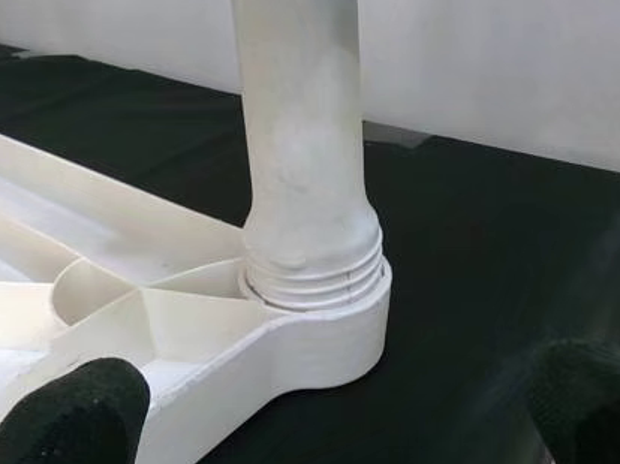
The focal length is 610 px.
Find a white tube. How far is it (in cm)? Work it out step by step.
Position in the image: (312, 231)
Opposite edges: (246, 128), (360, 122)
Span in the image = √((360 - 246)² + (128 - 122)²) = 114 px
Real span ≈ 4.0 cm
Depth = focal length · real span / span in the image = 610 · 4.0 / 114 = 21.4 cm
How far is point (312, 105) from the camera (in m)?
0.20
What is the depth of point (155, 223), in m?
0.31
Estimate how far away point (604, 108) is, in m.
0.40
